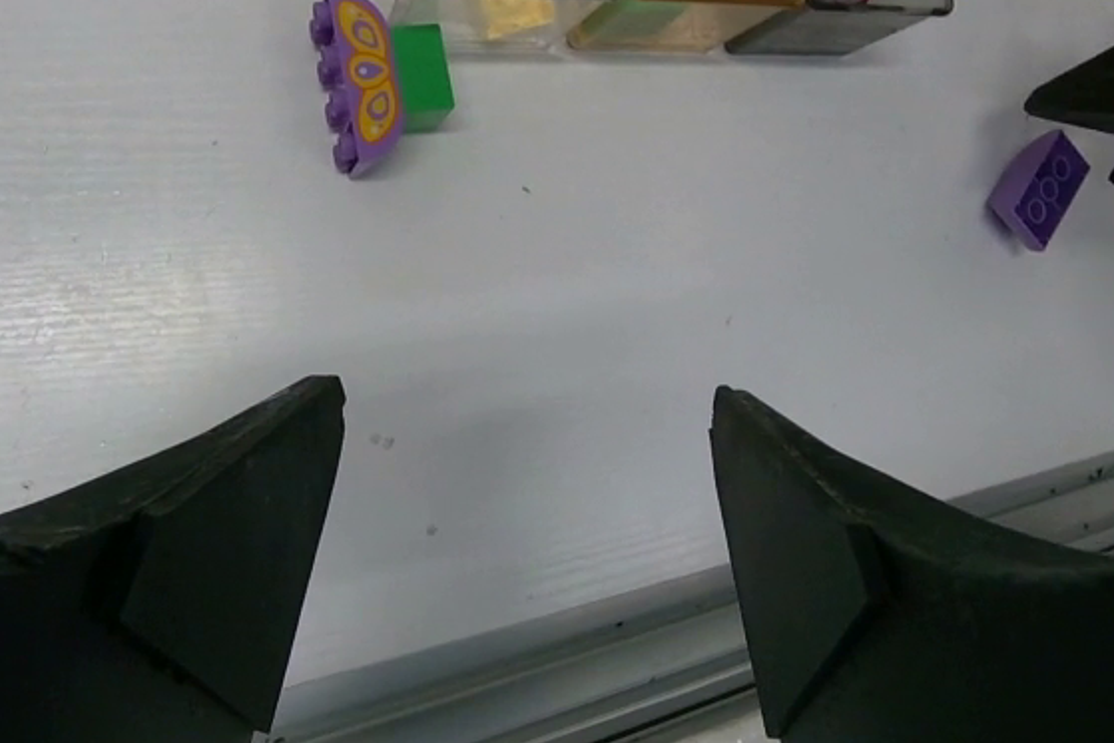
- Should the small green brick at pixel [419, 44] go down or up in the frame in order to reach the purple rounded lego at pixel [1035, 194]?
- Down.
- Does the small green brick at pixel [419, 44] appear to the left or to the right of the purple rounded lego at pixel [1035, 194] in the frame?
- Left.
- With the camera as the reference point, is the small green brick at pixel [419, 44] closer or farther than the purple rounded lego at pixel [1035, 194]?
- Closer.
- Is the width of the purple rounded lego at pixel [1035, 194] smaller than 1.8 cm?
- Nope.
